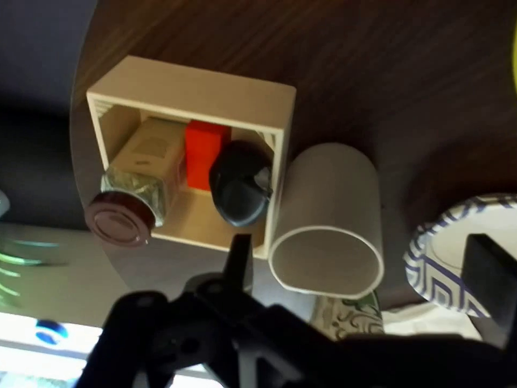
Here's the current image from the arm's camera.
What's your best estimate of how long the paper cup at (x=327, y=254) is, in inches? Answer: About 4.6 inches.
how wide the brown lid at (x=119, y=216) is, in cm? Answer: About 4.2 centimeters.
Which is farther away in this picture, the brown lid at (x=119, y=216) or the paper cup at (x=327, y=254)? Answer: The paper cup.
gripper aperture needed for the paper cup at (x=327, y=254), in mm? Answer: About 72 millimeters.
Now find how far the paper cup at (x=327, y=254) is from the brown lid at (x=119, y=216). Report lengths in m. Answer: About 0.159 meters.
